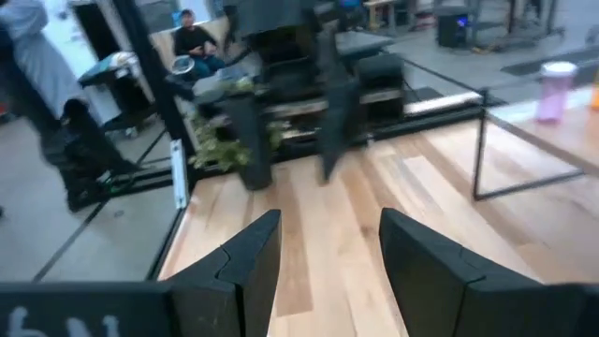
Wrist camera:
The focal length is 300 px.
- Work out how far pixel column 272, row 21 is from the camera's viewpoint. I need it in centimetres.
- Pixel column 272, row 21 lies at roughly 22.5cm from the camera.
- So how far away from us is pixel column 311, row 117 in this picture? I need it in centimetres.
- Along the camera's viewing axis, pixel column 311, row 117 is 27.2cm out.
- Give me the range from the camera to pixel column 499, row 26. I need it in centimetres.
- Pixel column 499, row 26 sits 436.3cm from the camera.
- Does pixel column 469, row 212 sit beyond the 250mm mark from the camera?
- Yes
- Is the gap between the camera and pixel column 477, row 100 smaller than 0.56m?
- No
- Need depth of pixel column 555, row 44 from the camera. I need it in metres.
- From where the picture was taken, pixel column 555, row 44 is about 3.745m away.
